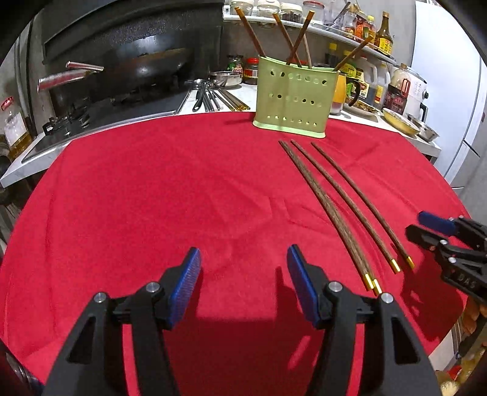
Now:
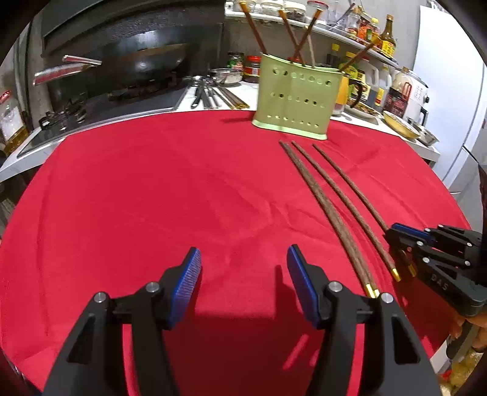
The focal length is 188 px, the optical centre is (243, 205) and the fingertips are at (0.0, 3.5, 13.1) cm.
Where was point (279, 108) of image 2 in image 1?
[278, 109]
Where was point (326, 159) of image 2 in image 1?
[324, 156]
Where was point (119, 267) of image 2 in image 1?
[123, 265]
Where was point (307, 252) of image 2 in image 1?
[306, 244]
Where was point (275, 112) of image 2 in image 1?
[274, 113]
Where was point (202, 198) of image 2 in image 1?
[204, 196]
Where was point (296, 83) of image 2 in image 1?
[294, 83]
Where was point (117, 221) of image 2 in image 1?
[121, 220]
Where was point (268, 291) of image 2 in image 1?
[269, 289]
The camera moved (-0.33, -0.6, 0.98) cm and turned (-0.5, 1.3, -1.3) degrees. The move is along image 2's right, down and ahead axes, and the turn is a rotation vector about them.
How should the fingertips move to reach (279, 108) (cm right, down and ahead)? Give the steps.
Match in image 1: (278, 109)
Lens distortion: too large to triangulate
Depth ≈ 28.4 cm
Right of the camera ≈ 6.1 cm
Down from the camera ≈ -16.3 cm
From the fingertips = (right, down, depth) - fingertips = (6.1, -16.3, 28.4) - (0.0, 3.5, 13.1) = (6.1, -19.8, 15.3) cm
Between the fingers? no
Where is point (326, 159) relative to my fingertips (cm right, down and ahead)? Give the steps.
Match in image 1: (324, 156)
Lens distortion: small
With the camera's turn undone = (324, 156) rotated by (0.5, -1.3, 1.3) degrees = (320, 157)
Disparity in x = 320 - 326 = -6 px, too small to triangulate
Depth ≈ 26.5 cm
Right of the camera ≈ 12.9 cm
Down from the camera ≈ -7.1 cm
From the fingertips = (right, down, depth) - fingertips = (12.9, -7.1, 26.5) - (0.0, 3.5, 13.1) = (12.9, -10.6, 13.4) cm
Between the fingers? no
